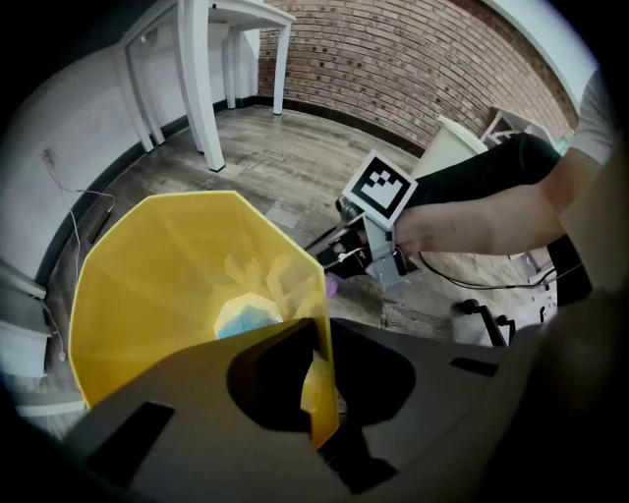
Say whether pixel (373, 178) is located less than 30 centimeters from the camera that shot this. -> Yes.
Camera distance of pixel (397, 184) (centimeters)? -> 14.3 centimeters.
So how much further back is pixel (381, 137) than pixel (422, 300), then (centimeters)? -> 59.6 centimeters.
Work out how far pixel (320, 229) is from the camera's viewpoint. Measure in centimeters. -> 46.7 centimeters.
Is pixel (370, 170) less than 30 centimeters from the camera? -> Yes.
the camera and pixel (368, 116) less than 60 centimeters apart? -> No.
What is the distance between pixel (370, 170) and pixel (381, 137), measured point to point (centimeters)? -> 130.7 centimeters.
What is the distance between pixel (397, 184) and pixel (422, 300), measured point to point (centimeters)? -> 44.7 centimeters.
